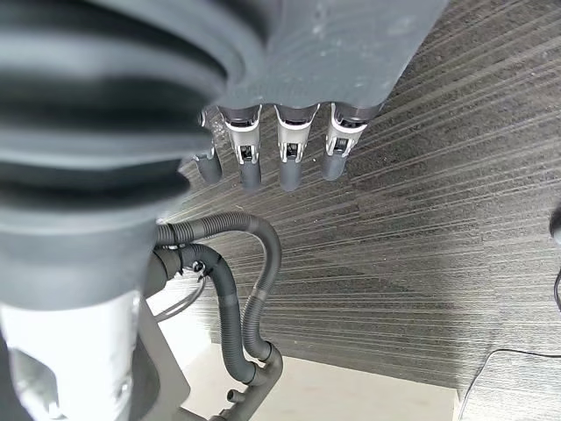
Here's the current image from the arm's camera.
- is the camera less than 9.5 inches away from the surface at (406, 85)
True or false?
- false
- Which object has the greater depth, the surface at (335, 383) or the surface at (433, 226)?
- the surface at (335, 383)
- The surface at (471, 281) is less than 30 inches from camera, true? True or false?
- true
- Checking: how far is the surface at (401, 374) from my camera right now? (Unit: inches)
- 31.9 inches
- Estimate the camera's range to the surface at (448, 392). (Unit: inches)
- 28.6 inches
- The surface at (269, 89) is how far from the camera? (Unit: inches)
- 3.5 inches
